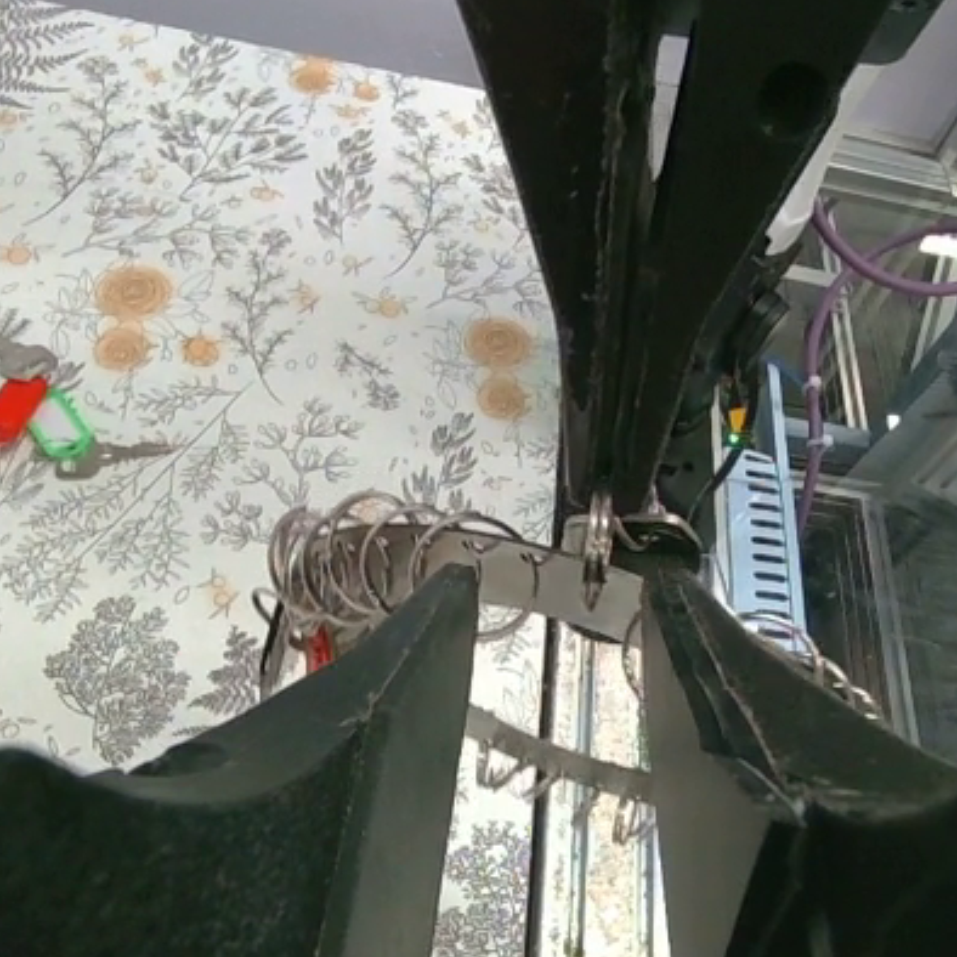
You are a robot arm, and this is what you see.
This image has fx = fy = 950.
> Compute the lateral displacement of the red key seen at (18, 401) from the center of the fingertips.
Left 26.9 cm
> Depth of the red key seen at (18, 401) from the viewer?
Approximately 45.9 cm
